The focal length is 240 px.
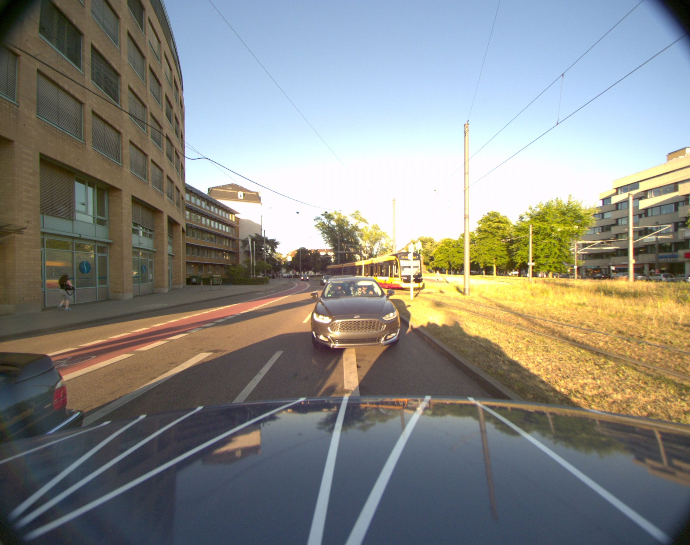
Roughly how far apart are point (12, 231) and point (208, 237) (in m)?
41.4

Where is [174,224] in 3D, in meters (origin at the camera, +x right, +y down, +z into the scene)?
(-17.62, -4.94, 25.23)

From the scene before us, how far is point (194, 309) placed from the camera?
42.9ft

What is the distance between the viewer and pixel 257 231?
63.8m

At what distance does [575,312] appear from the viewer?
966cm

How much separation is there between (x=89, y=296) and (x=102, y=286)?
1.27 m

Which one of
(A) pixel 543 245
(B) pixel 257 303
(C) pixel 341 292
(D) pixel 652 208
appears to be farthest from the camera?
(D) pixel 652 208

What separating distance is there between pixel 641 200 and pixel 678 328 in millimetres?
73459

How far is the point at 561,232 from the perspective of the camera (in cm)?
4408

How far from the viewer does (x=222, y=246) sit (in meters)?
52.1

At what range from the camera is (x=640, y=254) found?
52.8 meters

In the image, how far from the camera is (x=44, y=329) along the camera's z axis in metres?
8.08

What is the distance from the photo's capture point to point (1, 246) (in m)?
9.45

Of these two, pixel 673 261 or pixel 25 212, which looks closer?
pixel 25 212

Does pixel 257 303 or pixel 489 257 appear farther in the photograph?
pixel 489 257

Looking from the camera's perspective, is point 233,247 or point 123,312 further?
point 233,247

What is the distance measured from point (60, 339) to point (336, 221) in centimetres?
6770

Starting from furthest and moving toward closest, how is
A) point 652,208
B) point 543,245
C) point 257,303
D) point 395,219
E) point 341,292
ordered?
point 652,208 → point 543,245 → point 395,219 → point 257,303 → point 341,292

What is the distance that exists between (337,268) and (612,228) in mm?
73068

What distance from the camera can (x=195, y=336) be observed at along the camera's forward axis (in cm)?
699

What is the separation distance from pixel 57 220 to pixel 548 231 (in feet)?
200

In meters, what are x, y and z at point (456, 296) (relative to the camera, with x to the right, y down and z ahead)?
(7.58, 1.64, 16.49)

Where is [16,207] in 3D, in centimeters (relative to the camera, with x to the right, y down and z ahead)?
(-1286, -254, 959)
